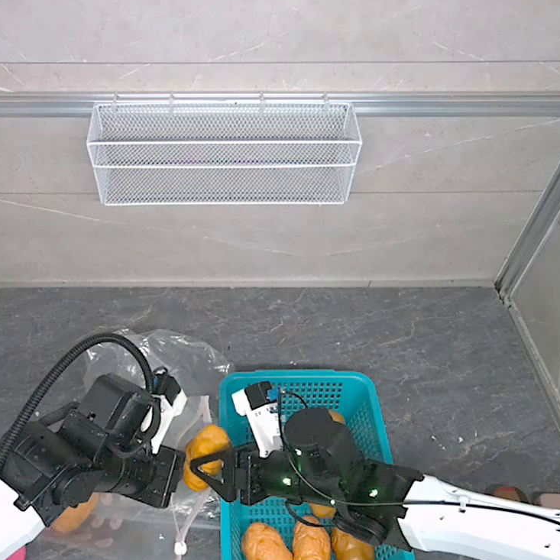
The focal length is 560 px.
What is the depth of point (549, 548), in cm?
47.2
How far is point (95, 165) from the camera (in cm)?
89.3
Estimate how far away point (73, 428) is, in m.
0.547
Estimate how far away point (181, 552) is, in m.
0.720
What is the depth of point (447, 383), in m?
1.076
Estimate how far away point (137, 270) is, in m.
1.246
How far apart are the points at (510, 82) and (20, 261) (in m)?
0.994
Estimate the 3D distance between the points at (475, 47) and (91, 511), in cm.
95.1
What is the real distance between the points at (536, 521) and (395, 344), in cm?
66.8
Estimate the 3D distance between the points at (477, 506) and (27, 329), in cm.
91.9
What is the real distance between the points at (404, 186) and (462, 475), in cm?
54.8
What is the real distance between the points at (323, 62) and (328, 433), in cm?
62.4
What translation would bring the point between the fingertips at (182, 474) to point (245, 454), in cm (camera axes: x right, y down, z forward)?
8.0, -3.7, -5.6
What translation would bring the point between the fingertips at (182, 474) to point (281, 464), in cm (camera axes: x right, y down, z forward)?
12.4, -2.5, -5.3
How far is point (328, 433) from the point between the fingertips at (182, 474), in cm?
22.5
